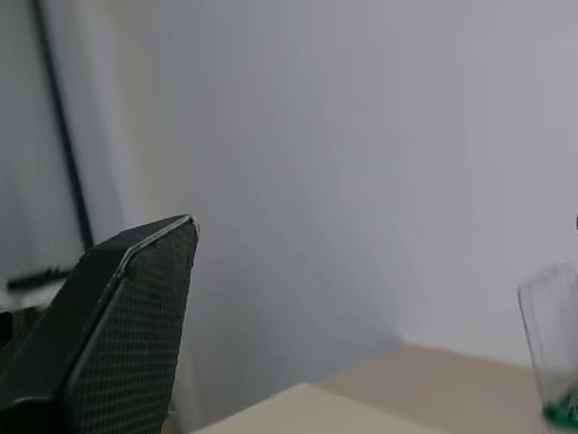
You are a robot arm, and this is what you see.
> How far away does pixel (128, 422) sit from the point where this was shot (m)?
0.071 meters.
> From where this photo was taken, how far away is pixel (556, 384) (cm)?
61.5 centimeters.
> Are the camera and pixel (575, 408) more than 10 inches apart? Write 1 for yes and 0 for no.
1
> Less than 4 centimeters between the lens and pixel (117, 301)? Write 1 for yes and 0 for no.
0
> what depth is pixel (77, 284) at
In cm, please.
7.1 centimeters.
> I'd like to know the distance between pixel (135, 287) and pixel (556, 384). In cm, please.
66.1 centimeters.
